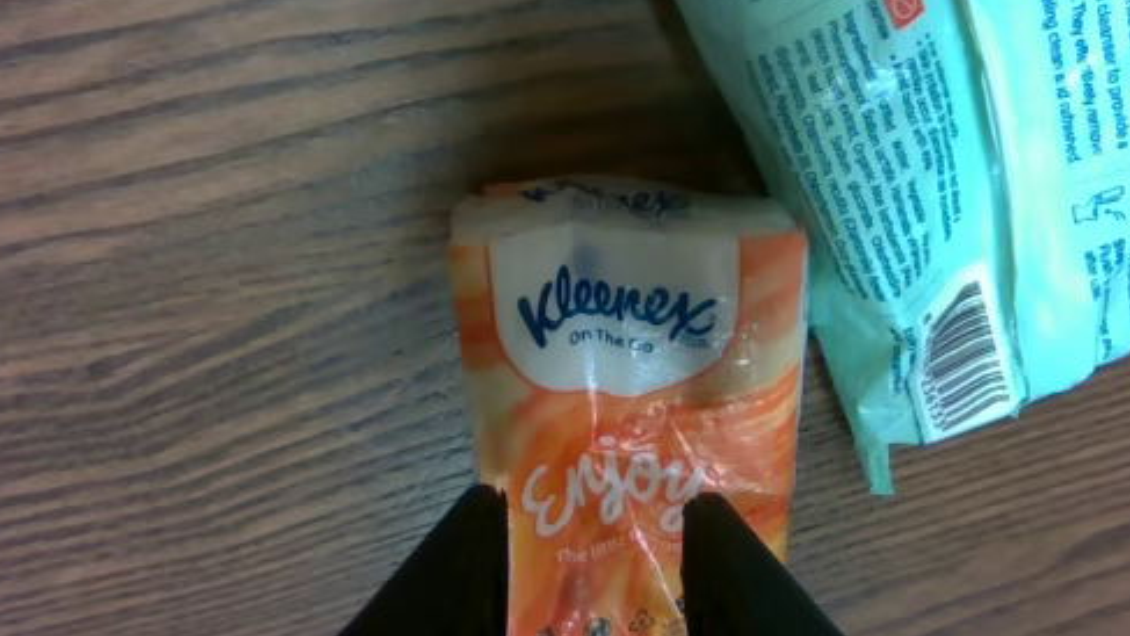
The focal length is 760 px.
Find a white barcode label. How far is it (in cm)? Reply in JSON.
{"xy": [968, 393], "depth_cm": 12.0}
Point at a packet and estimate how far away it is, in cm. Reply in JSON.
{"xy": [994, 10], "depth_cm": 9.4}
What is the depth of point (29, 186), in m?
0.120
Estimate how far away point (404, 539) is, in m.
0.144
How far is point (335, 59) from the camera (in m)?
0.118
